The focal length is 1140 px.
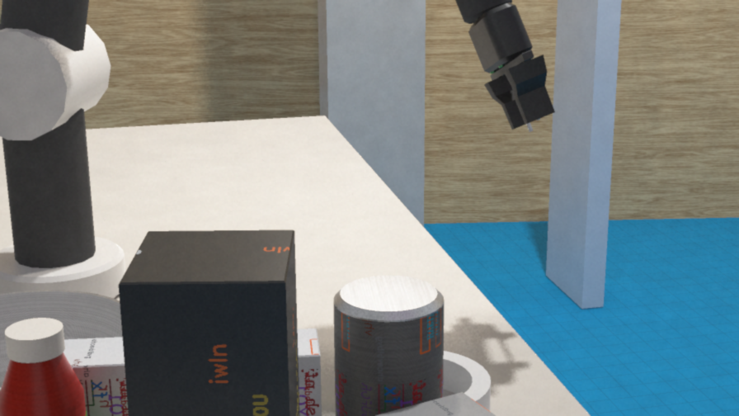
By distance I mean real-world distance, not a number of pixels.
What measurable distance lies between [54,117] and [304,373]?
37.4cm

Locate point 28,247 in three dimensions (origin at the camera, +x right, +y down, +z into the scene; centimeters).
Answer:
(-29.1, 3.3, 96.8)

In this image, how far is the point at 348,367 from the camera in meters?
0.67

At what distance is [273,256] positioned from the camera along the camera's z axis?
50.1 centimetres

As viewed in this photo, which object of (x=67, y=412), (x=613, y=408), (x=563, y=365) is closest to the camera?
(x=67, y=412)

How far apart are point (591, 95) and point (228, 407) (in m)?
2.02

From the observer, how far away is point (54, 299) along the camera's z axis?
86.8 centimetres

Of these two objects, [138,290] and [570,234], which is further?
[570,234]

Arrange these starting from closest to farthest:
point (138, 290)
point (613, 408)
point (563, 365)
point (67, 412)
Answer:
point (138, 290) → point (67, 412) → point (613, 408) → point (563, 365)

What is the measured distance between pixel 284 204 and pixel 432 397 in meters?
0.61

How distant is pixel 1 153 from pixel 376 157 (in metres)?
1.18

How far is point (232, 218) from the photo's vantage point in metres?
1.22

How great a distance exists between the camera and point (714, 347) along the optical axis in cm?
235.3

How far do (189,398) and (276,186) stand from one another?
850 mm

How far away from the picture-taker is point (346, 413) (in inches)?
26.68

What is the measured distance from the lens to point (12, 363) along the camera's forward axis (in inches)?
23.77

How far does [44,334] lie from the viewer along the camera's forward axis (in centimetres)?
60.0

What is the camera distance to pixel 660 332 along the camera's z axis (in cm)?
242.8

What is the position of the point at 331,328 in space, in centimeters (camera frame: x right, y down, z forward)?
(-3.2, 9.9, 93.3)

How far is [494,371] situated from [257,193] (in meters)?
0.52

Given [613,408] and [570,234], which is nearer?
[613,408]

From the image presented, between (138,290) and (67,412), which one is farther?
(67,412)

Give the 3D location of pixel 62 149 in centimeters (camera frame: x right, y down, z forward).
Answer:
(-25.7, -4.9, 94.8)
